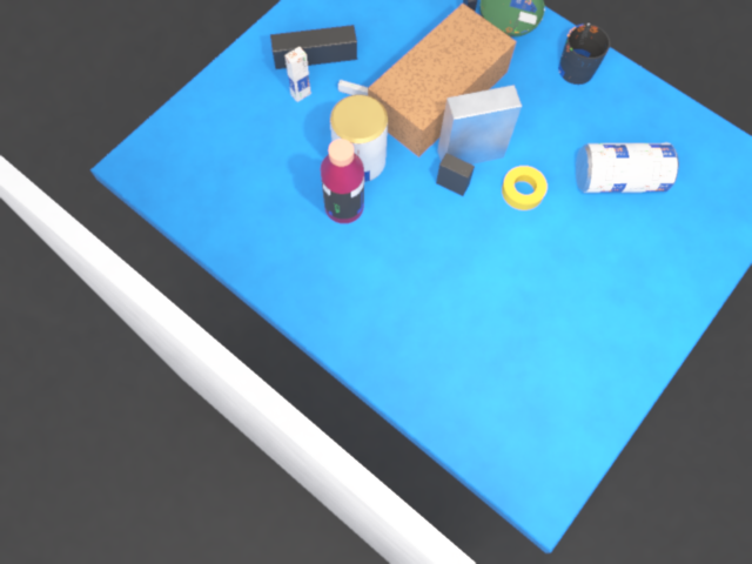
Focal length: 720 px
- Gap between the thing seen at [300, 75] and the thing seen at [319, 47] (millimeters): 36 millimeters
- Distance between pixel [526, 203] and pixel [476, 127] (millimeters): 130 millimeters
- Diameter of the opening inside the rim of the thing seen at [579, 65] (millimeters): 57 millimeters
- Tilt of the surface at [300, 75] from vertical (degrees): 1°
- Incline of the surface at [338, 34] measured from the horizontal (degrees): 0°
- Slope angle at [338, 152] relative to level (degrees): 1°
